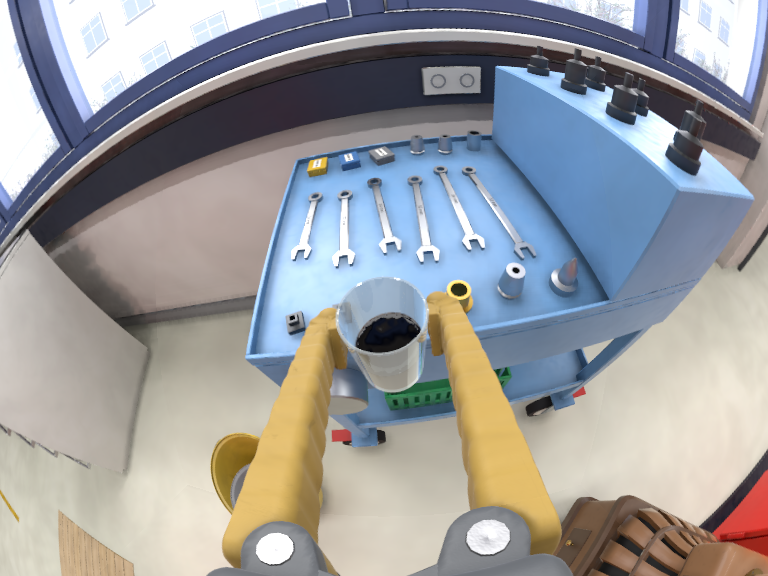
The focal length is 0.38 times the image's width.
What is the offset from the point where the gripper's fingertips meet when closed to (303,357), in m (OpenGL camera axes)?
(-0.048, -0.009, 0.072)

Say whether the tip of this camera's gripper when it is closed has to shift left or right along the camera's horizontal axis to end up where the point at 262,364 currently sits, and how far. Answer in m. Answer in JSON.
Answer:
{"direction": "left", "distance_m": 0.150}

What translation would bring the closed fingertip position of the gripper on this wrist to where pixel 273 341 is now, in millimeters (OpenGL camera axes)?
(-139, -36, -109)

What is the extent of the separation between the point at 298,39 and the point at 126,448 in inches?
75.27

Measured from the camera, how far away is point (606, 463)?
0.742 metres

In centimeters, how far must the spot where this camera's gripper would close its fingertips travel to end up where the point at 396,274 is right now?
15.9

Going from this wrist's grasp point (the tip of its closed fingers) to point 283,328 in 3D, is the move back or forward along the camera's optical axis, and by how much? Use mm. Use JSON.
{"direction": "forward", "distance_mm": 119}

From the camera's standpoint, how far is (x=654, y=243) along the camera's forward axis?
0.209m

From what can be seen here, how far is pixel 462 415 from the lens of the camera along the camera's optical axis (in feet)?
0.305

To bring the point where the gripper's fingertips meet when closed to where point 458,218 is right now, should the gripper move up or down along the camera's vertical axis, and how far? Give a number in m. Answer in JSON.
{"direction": "up", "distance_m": 0.138}

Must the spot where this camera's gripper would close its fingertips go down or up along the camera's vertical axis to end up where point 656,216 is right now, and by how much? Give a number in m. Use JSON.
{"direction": "up", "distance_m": 0.102}

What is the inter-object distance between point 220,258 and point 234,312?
1.315ft

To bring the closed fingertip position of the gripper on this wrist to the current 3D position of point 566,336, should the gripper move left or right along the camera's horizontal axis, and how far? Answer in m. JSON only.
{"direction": "right", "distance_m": 0.255}

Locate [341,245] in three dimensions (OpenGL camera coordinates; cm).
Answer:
(-6.2, 6.2, -42.2)

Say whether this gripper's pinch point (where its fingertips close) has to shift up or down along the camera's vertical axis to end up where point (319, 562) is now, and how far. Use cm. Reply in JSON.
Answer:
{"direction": "down", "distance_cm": 2.7}

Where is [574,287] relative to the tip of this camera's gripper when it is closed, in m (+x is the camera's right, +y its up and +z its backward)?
(0.242, 0.031, -0.086)

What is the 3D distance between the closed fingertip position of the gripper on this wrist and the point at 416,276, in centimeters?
15.7

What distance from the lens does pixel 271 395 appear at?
3.667 feet

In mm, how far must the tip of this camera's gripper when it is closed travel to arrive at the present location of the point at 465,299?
125

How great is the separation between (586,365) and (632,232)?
605mm
